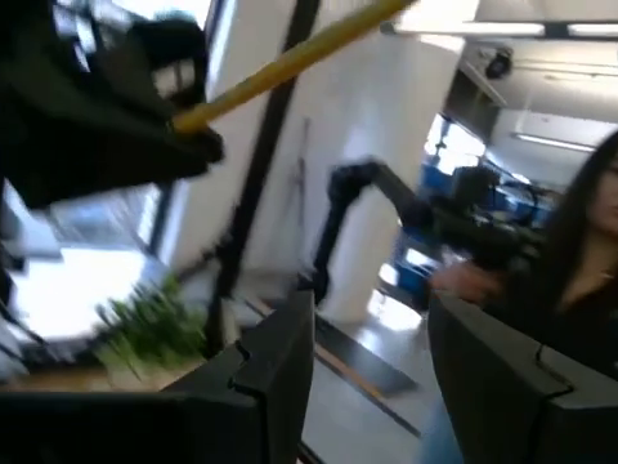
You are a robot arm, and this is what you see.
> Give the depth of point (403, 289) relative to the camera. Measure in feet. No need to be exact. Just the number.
12
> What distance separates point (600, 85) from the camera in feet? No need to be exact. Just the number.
11
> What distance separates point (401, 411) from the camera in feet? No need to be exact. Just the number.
9
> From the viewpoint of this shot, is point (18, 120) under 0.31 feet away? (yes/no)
No.
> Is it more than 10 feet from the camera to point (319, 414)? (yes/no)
No.
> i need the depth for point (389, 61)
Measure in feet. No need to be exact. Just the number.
10
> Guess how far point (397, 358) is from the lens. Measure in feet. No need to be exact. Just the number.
12
